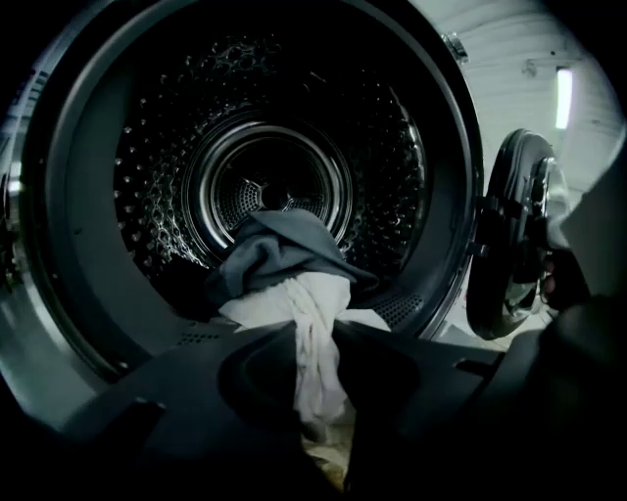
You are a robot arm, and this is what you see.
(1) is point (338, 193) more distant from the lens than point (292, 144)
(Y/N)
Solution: Y
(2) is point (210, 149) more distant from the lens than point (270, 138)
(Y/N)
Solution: N
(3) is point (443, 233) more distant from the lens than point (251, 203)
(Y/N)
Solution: N
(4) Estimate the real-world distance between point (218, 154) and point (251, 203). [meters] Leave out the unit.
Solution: 0.194
